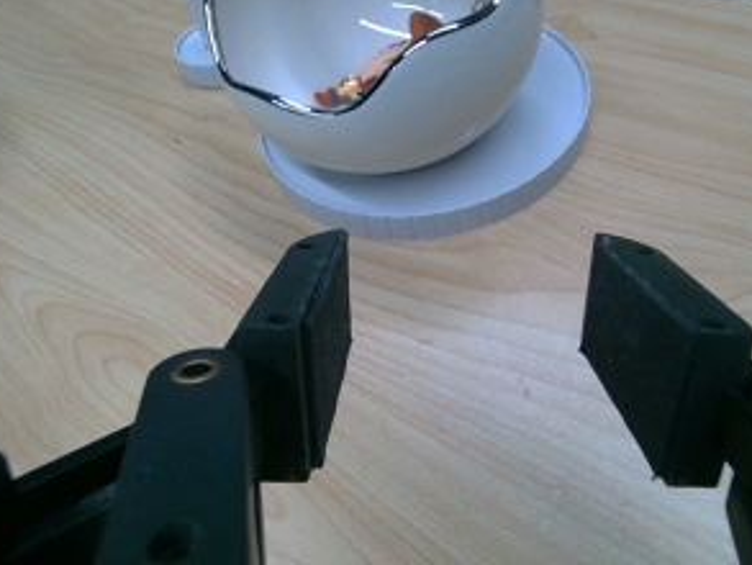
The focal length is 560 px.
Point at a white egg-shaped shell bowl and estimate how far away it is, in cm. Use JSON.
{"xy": [309, 6], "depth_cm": 26.4}
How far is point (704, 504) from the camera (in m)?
0.17
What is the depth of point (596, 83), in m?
0.29
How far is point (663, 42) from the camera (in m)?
0.31
